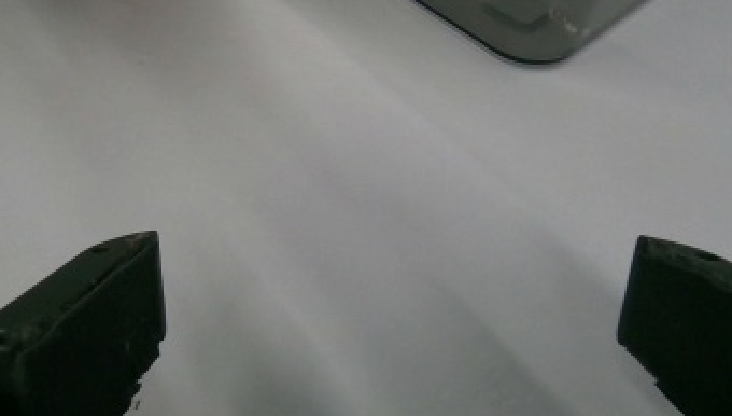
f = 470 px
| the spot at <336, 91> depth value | 16.5 centimeters |
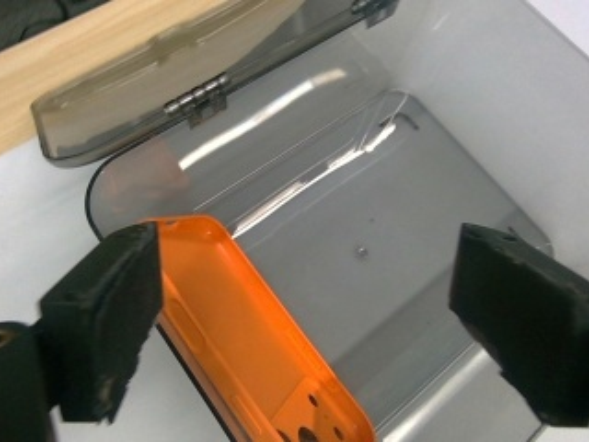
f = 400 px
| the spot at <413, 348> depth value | 24.0 centimeters |
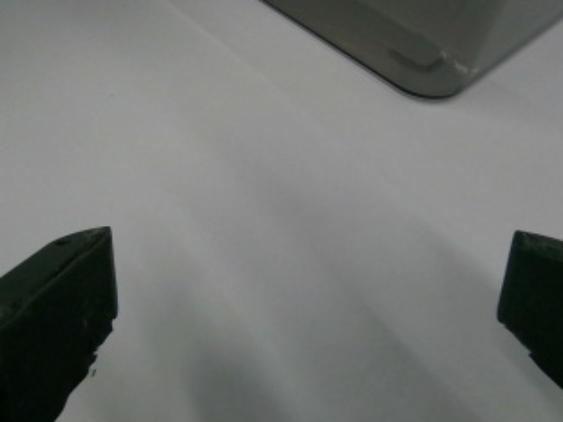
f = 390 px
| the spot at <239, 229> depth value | 14.2 centimeters |
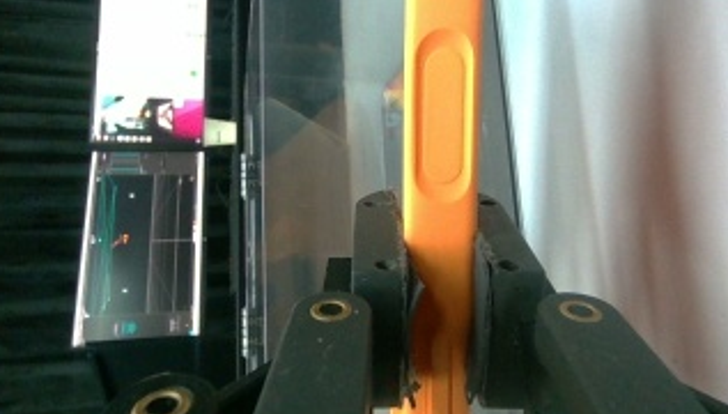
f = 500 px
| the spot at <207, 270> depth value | 169.3 centimeters |
